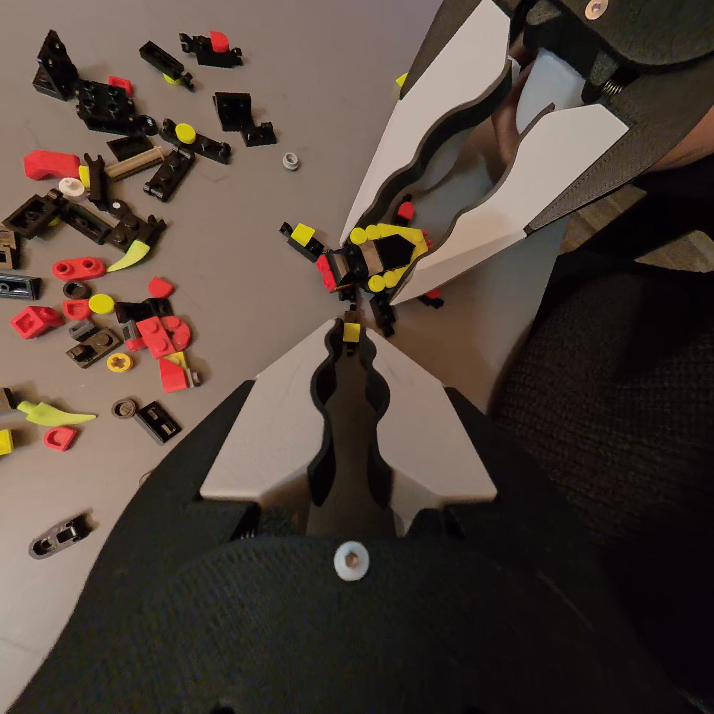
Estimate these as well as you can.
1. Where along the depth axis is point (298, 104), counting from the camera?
Roughly 166mm.
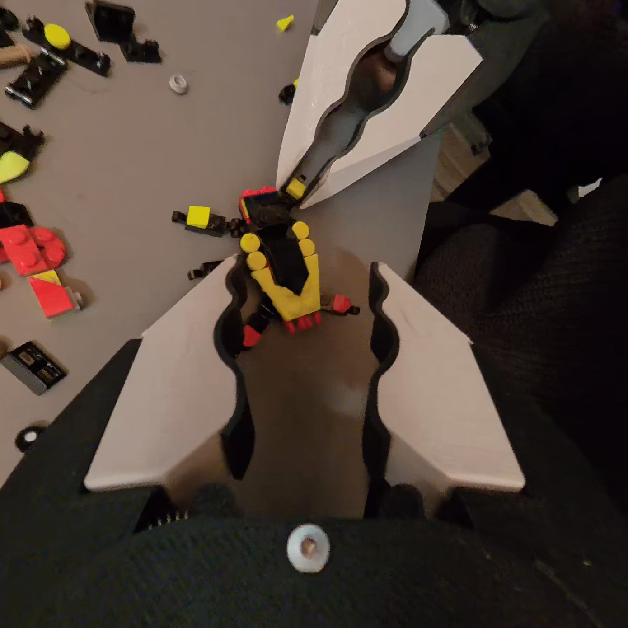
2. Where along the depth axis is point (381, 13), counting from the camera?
Roughly 145mm.
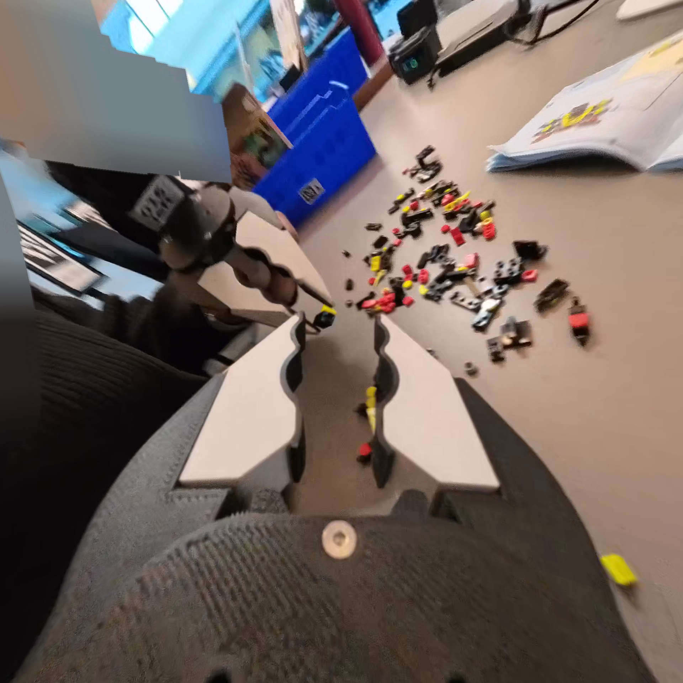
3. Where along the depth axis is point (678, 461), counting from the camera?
Roughly 113mm.
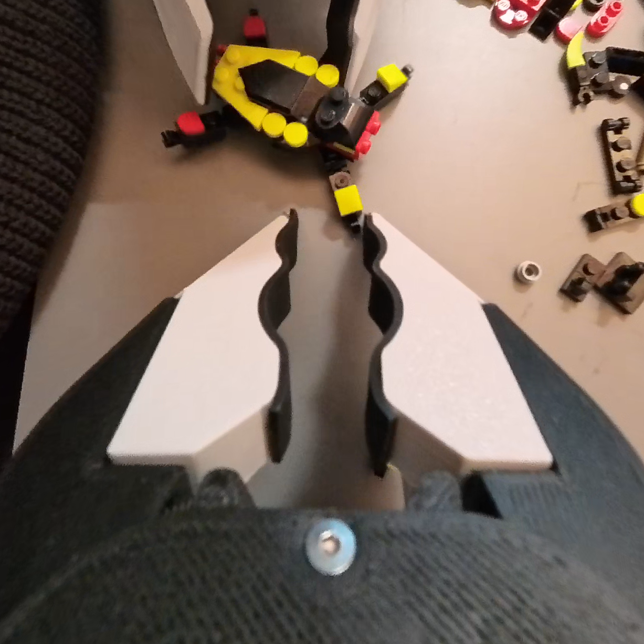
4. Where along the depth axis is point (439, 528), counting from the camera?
Roughly 56mm.
